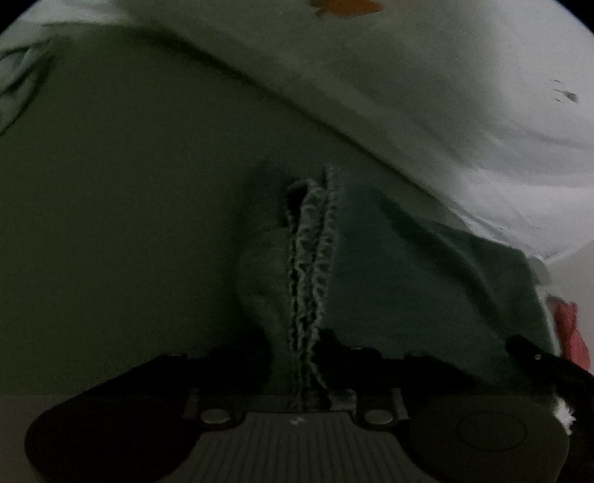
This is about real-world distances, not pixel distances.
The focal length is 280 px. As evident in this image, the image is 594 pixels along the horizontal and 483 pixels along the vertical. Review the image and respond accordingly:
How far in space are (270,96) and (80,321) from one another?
0.328m

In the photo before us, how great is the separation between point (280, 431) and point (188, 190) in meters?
0.208

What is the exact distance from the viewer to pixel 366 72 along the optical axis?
25.8 centimetres

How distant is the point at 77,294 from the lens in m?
0.143

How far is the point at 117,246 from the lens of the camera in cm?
16.9

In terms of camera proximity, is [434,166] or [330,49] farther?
[434,166]

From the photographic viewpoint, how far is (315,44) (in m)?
0.238

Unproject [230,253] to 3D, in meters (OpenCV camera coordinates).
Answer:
(-0.053, -0.011, 0.213)

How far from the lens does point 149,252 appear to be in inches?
7.14

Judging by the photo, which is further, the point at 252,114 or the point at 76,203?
the point at 252,114

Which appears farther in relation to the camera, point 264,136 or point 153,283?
point 264,136

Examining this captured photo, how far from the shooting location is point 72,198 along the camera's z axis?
0.159 meters

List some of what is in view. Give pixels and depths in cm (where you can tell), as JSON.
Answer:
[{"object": "dark teal folded cloth", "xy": [426, 282]}, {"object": "large white garment", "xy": [463, 111], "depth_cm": 26.6}, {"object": "pale green cloth", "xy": [18, 81]}]

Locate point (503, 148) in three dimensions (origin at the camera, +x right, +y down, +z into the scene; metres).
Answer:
(0.301, -0.173, 0.294)

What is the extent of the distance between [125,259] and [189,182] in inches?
3.43

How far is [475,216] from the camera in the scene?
0.437 metres

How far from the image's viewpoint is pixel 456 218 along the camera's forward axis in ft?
1.466

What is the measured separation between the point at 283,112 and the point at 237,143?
0.331ft
